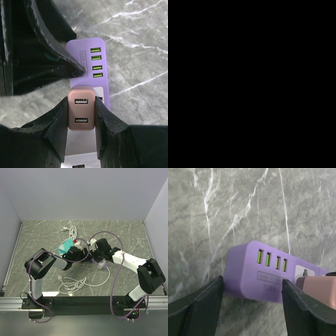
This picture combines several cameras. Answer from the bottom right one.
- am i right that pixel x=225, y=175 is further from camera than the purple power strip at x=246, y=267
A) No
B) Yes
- B
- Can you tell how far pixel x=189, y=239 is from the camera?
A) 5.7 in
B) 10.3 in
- A
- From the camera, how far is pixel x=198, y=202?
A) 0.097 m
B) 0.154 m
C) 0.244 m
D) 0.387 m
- B
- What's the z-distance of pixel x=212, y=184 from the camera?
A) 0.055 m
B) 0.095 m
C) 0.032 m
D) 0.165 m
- D
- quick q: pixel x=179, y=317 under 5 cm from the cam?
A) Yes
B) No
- B
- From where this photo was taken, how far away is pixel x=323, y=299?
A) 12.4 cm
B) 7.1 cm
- A
